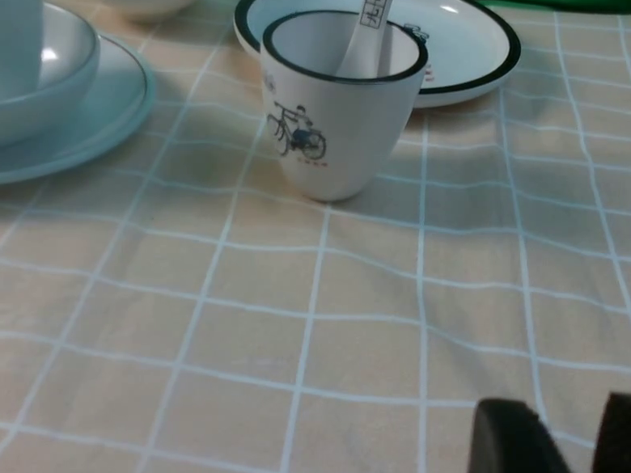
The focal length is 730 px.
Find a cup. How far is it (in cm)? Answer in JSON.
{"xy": [335, 116], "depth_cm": 32.9}
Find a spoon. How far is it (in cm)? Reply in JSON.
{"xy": [360, 65], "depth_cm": 37.1}
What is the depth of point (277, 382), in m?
0.29
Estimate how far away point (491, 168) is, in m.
0.42
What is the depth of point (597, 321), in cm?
33.0
